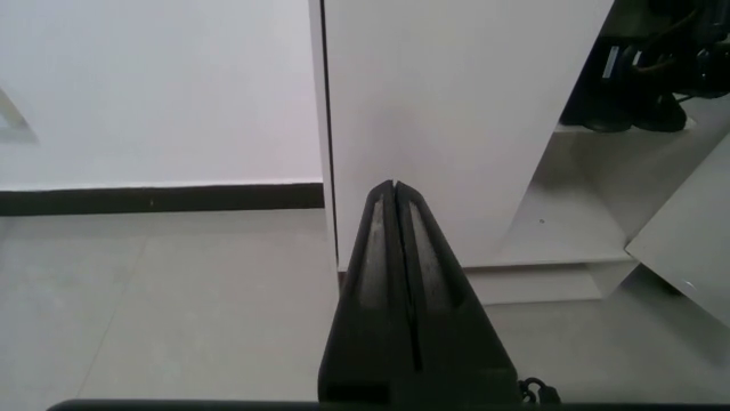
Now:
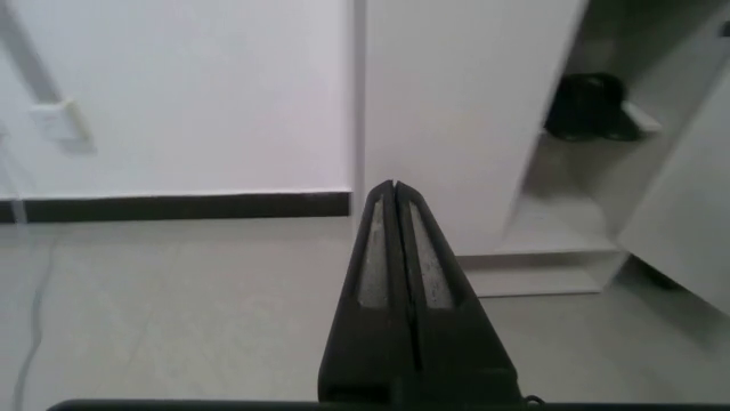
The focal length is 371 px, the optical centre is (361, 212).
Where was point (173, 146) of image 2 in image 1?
[125, 133]
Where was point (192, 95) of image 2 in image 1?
[139, 75]
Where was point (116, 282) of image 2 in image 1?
[70, 287]
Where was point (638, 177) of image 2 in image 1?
[661, 182]
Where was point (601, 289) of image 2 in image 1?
[605, 296]
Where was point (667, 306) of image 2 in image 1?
[676, 315]
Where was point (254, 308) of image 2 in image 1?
[222, 318]
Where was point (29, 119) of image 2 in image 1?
out of view
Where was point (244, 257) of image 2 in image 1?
[213, 257]
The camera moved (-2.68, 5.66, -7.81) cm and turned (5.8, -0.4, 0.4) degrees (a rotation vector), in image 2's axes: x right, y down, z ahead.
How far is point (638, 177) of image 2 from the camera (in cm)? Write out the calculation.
Same point in image 1: (661, 182)
Lens distortion: too large to triangulate
Depth ≈ 52.8 cm
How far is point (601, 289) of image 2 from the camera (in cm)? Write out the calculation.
Same point in image 1: (605, 296)
Lens distortion: small
With the camera's turn undone = (605, 296) rotated by (-5.8, 0.4, -0.4) degrees = (617, 335)
Parallax in y = 335 - 289 = 46 px
Pixels from centre = 335 - 212 = 123 px
Depth = (focal length · move down - pixels from centre · move ahead) / parallax = (371 · 5.66 - 123 · (-7.81)) / 46 = (2099.86 - (-960.63)) / 46 = 3060.49 / 46 = 66.5 cm
